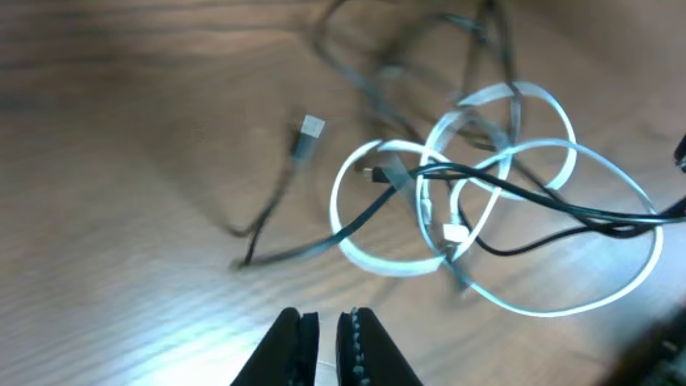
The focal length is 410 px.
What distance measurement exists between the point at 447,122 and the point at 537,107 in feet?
0.35

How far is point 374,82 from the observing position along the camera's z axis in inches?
11.92

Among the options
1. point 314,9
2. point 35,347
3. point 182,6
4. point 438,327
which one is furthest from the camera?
point 438,327

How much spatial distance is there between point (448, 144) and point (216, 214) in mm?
188

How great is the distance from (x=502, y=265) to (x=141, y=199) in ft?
0.92

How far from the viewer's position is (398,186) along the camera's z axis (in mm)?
305

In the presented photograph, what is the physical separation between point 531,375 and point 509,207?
142 mm

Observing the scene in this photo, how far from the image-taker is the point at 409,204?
30.8 centimetres

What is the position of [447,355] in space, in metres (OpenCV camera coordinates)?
(0.079, 0.123, 0.313)

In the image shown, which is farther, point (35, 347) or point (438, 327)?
point (438, 327)

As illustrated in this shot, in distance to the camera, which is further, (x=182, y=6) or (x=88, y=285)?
(x=182, y=6)

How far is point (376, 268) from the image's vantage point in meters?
0.29

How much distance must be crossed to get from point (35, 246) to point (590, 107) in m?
0.47

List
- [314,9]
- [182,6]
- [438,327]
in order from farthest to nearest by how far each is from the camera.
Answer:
[438,327], [314,9], [182,6]

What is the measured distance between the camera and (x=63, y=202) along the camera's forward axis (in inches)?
8.34

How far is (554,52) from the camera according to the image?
1.293 ft

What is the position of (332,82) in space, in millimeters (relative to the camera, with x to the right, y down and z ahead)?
(-7, -79, 288)

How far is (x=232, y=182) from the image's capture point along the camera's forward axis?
0.25m

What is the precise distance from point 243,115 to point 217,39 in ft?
0.17

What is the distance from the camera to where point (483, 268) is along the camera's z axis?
13.17 inches

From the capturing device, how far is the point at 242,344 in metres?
0.25

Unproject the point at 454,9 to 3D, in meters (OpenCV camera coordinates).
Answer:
(0.094, -0.155, 0.343)
